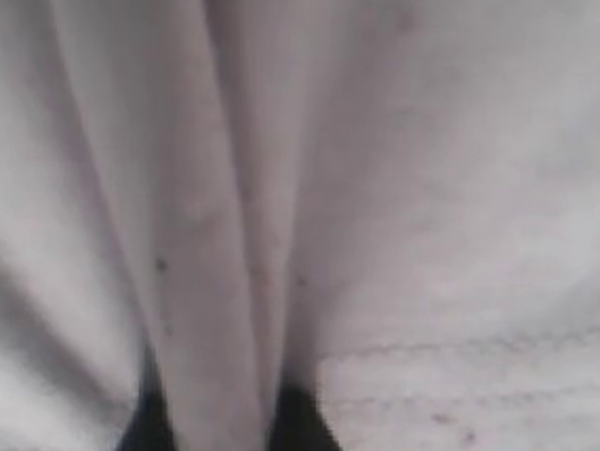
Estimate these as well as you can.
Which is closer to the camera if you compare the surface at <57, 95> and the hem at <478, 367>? The surface at <57, 95>
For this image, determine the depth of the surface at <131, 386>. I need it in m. About 0.117 meters
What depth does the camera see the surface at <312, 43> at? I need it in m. About 0.102 meters
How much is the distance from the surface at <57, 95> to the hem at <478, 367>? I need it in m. About 0.059 meters
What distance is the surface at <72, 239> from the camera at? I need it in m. About 0.108 meters
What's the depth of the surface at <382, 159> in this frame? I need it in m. About 0.110 meters
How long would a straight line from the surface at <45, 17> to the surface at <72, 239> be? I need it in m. About 0.024 meters
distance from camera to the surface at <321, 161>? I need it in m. About 0.109 meters
